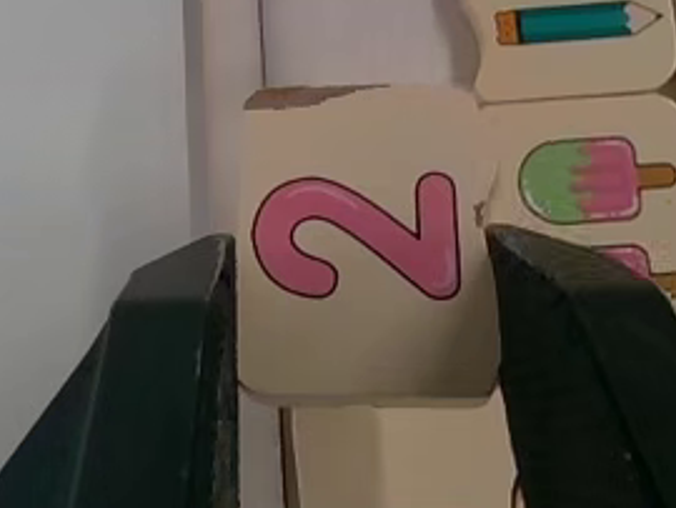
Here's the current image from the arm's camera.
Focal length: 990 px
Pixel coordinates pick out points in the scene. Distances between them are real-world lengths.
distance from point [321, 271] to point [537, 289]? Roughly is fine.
2 centimetres
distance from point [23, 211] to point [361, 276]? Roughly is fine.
6 centimetres
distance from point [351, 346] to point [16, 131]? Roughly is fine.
7 centimetres
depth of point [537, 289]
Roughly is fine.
9 centimetres
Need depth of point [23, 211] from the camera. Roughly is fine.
14 centimetres
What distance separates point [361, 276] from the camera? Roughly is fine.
10 centimetres
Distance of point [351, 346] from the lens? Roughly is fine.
10 centimetres
